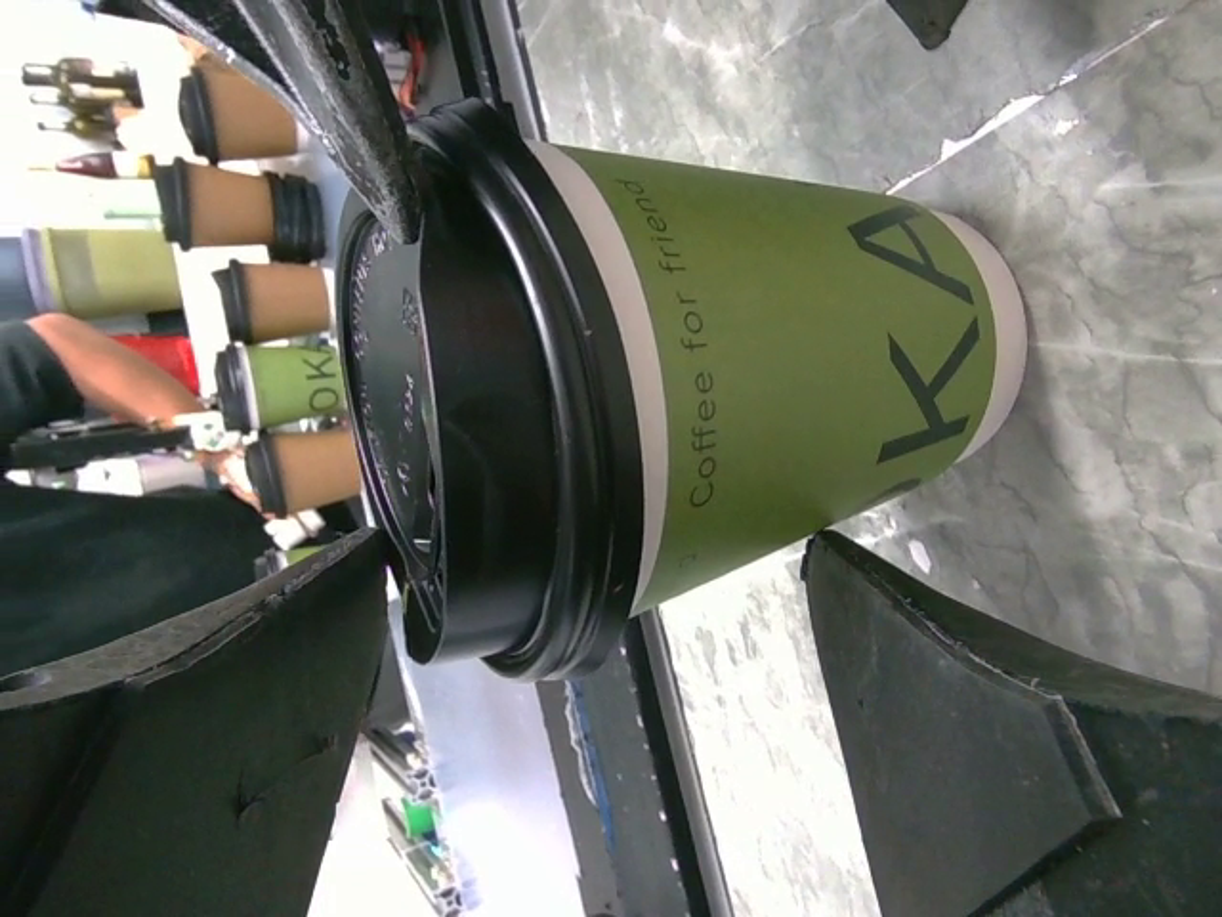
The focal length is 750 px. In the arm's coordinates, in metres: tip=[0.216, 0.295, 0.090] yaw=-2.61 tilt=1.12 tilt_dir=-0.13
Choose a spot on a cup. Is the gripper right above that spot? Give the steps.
Cup: at (631, 371)
Going straight down, the gripper lands at: (881, 480)
Gap right in the picture: about 0.043 m (measured parallel to the ground, though from here the point appears left of the landing spot)
Gap up in the picture: about 0.043 m
Picture right, in the arm's axes = (cos(yaw), sin(yaw)) = (cos(-2.61), sin(-2.61)) = (-0.862, -0.507)
Picture up, in the arm's axes = (-sin(yaw), cos(yaw)) = (0.507, -0.862)
Move = gap right * picture right + gap up * picture up = 0.043 * (-0.862, -0.507) + 0.043 * (0.507, -0.862) = (-0.015, -0.059) m
Goal = tip + move = (0.216, 0.295) + (-0.015, -0.059) = (0.201, 0.236) m
Distance to move = sqrt((-0.015)^2 + (-0.059)^2) = 0.061 m
Lined up (within 0.02 m)? 0.061 >= 0.02, so no
